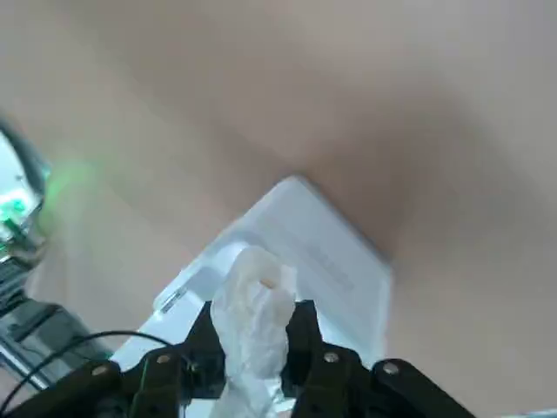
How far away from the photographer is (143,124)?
14.28 inches

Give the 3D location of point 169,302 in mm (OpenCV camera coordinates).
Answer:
(-94, 75, 281)

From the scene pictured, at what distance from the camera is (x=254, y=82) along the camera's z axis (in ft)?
0.968

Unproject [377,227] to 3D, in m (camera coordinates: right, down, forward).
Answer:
(0.089, 0.014, 0.313)

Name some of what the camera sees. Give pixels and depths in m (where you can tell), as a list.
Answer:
- stainless steel trash bin (16, 196): 0.465 m
- used tissue (253, 326)

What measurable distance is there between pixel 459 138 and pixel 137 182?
0.344 metres

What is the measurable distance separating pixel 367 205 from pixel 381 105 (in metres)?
0.088

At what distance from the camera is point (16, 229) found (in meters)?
0.500

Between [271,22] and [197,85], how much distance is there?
0.094 meters

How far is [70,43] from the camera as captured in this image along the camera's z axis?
35.2cm

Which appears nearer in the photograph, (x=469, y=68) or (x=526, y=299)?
(x=469, y=68)

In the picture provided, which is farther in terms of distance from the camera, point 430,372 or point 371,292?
point 430,372

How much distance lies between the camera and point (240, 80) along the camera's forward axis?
300 mm

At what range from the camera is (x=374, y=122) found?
0.272 metres

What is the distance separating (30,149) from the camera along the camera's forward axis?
455 millimetres

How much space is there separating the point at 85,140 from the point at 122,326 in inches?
13.03

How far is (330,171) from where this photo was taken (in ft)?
1.003

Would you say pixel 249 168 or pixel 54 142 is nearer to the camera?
pixel 249 168
